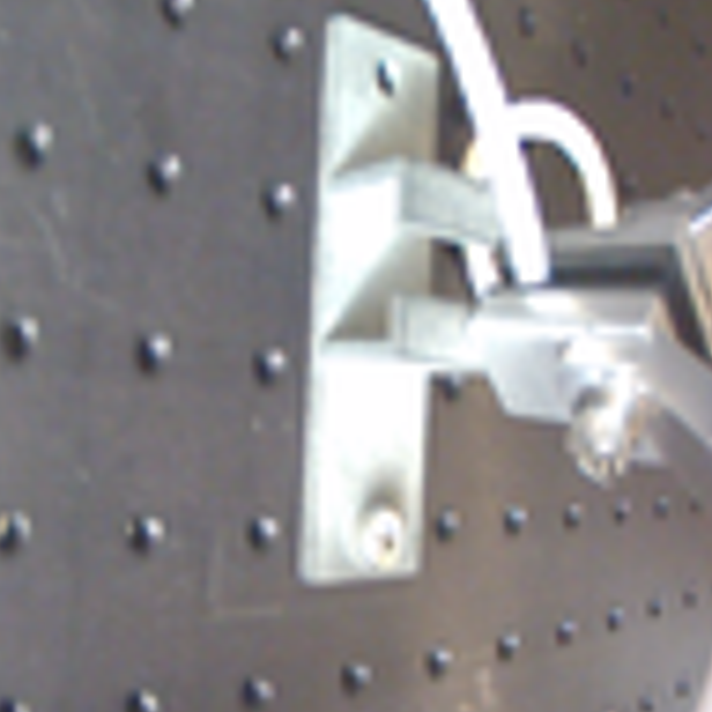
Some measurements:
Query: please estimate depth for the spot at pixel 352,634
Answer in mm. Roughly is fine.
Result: The depth is 166 mm.
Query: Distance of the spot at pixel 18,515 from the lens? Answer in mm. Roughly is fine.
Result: 124 mm, roughly.
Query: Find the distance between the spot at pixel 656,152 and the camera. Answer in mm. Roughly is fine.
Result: 240 mm or so.
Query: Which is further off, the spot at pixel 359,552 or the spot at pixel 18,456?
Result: The spot at pixel 359,552.
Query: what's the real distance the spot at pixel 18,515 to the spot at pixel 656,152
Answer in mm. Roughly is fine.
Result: They're about 205 mm apart.
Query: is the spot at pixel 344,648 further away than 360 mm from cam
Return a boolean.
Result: False
